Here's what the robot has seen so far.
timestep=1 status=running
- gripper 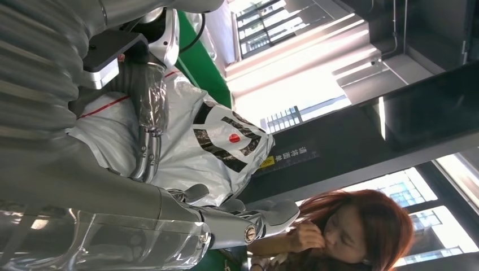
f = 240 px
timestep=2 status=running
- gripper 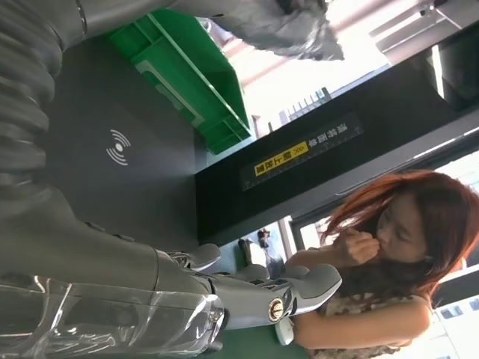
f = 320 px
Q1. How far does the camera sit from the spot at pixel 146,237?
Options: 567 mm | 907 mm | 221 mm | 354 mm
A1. 354 mm

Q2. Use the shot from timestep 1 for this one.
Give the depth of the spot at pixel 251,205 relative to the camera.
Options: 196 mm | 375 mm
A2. 375 mm

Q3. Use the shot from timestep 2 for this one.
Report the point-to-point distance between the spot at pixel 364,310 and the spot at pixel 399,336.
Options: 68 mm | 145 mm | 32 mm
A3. 68 mm

